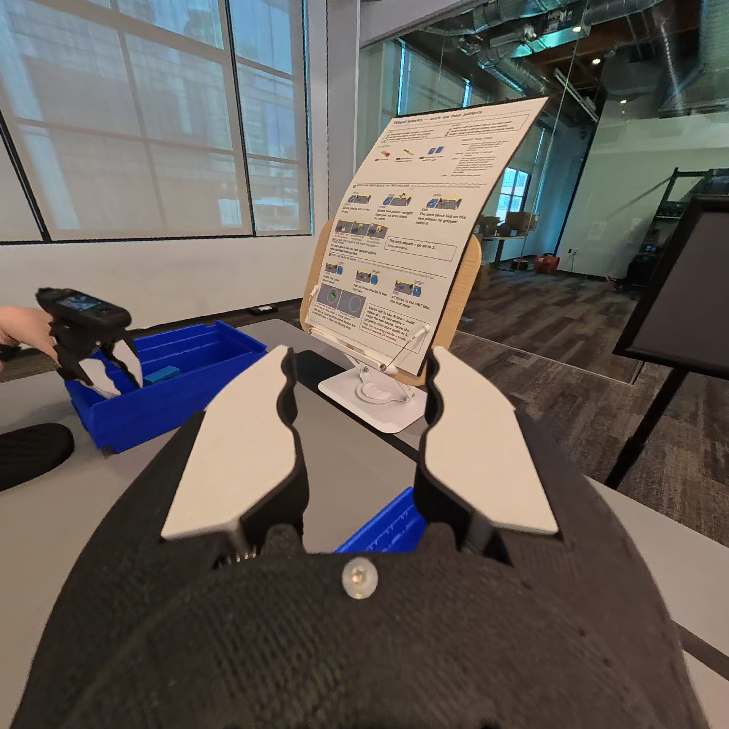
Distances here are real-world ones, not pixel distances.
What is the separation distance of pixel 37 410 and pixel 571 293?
583.3 centimetres

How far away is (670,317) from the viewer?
1.993 feet

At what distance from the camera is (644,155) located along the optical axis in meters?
4.876

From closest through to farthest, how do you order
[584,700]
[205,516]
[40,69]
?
[584,700] → [205,516] → [40,69]

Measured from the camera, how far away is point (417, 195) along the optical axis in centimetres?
47.9

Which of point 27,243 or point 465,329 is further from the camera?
point 465,329

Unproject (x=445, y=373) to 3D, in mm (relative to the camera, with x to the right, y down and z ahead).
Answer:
(28, 3, 108)

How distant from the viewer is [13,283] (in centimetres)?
206.9

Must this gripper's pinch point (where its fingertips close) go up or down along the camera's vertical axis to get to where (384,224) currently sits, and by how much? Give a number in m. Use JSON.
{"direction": "up", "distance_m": 0.225}

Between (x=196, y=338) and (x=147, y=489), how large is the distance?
72.2 centimetres

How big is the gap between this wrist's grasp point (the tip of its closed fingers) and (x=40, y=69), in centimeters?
324.8

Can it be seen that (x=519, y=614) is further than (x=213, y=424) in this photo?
No

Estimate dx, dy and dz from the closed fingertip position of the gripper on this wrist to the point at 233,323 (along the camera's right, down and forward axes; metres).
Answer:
(-1.279, -0.392, 2.841)

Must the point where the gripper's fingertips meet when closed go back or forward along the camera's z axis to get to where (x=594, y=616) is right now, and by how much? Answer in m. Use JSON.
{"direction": "back", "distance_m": 0.096}

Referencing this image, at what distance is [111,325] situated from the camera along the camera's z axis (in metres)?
0.411

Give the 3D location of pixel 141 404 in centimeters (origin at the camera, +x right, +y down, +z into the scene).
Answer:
(-34.3, 6.1, 47.1)

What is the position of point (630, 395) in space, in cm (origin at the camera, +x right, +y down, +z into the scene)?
(183.5, 21.4, 211.1)

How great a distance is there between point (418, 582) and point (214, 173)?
3.470 m

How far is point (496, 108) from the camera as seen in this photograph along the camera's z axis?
45.9 cm

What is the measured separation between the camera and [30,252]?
2076 millimetres

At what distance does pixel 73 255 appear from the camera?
87.57 inches

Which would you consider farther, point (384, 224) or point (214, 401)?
point (384, 224)

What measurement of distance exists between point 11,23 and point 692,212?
3.384m

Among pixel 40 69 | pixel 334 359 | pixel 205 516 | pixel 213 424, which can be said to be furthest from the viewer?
pixel 40 69

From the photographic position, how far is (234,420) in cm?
8.7

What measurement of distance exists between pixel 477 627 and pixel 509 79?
594.3 cm

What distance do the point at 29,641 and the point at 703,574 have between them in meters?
0.701
